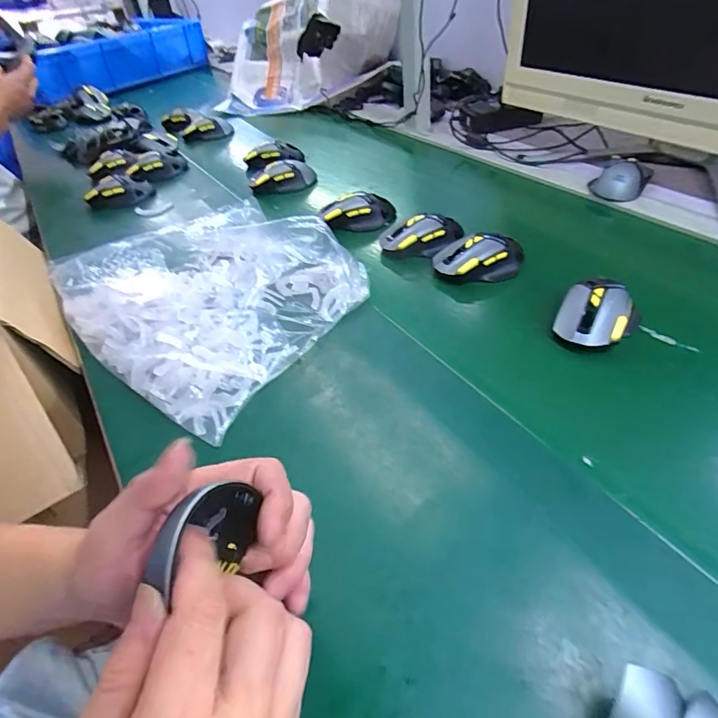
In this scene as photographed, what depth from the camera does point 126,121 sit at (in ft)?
3.63

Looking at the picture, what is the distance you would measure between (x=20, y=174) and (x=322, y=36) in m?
0.82

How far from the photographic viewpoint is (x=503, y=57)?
1199 millimetres

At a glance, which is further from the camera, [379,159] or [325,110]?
[325,110]

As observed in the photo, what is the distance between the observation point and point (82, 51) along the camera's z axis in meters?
1.40

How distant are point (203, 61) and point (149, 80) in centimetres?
27.1

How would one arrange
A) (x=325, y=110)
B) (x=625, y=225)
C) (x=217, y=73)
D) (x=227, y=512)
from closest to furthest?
1. (x=227, y=512)
2. (x=625, y=225)
3. (x=325, y=110)
4. (x=217, y=73)

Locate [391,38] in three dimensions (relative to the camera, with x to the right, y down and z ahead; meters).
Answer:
(0.084, -0.825, 1.125)

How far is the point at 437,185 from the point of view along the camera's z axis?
29.33 inches

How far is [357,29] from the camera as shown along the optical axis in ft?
3.83

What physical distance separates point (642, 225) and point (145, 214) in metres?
0.77

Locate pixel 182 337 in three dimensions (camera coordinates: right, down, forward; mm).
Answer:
(-190, -25, 490)

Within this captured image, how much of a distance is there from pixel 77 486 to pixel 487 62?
1401 mm

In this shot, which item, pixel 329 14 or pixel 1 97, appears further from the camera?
pixel 329 14

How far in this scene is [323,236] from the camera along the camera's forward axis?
48.8 centimetres

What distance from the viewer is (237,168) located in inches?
37.51

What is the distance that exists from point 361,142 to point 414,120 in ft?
0.39

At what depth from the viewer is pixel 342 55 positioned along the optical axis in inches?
45.69

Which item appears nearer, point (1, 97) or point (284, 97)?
point (1, 97)

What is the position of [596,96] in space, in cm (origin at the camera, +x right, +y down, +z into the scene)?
(35.6, -39.4, 65.7)

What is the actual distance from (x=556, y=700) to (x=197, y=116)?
47.92 inches

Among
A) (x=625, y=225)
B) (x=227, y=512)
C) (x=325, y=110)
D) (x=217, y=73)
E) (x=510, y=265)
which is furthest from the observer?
(x=217, y=73)

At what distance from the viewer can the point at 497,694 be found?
270 millimetres
